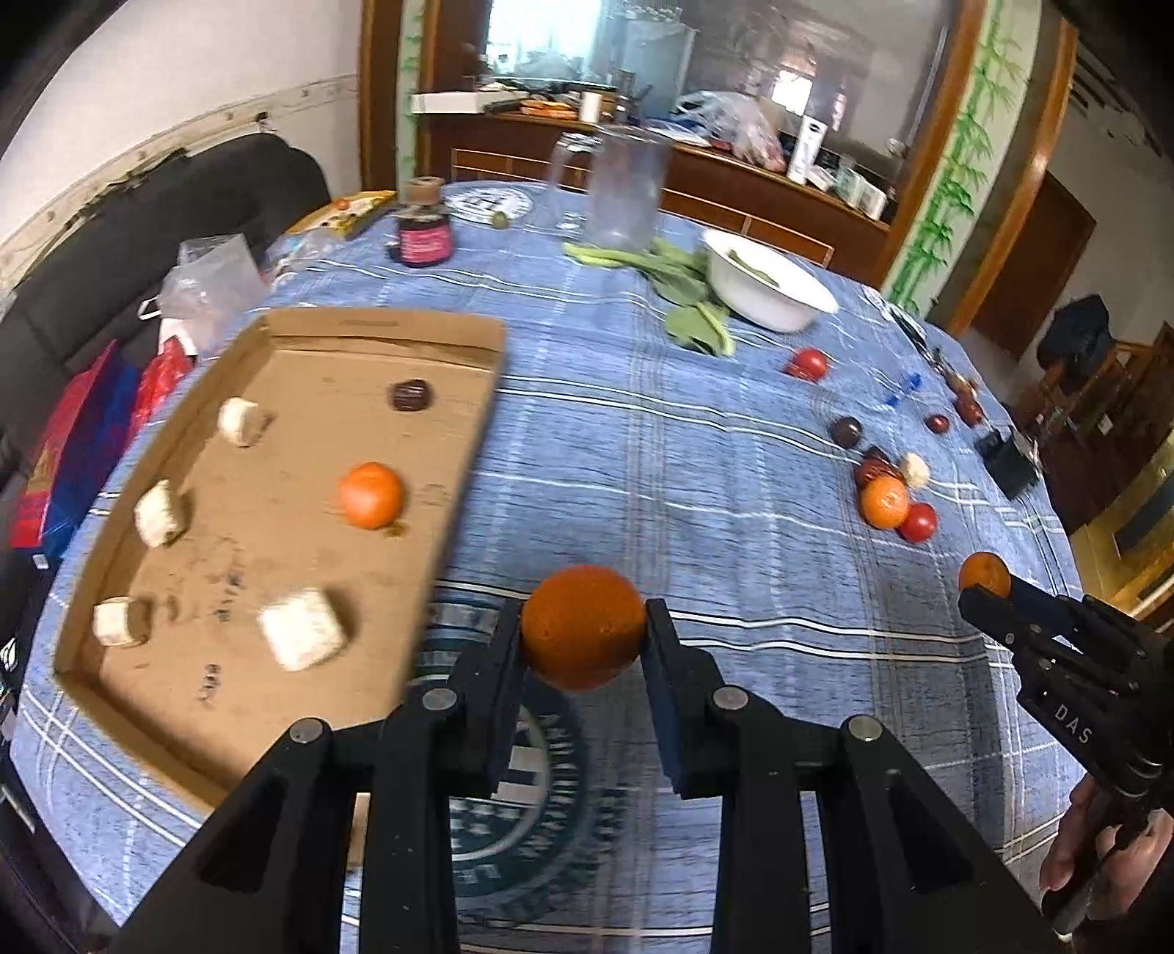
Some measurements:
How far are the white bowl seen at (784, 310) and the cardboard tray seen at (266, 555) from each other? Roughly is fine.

~44 cm.

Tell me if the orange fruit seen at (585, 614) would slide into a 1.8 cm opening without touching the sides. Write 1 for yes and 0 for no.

0

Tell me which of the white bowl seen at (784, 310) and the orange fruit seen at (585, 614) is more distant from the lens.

The white bowl.

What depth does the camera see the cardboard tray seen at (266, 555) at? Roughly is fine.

~19 cm.

